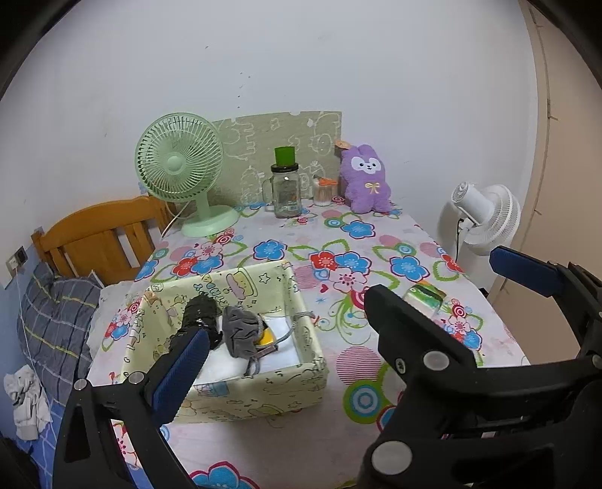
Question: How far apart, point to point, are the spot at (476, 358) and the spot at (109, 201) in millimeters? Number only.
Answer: 1087

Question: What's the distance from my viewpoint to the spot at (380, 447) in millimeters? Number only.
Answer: 32

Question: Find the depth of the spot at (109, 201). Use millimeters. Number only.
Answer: 605

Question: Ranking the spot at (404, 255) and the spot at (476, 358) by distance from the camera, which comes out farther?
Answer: spot at (404, 255)

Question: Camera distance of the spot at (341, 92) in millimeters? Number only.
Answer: 547

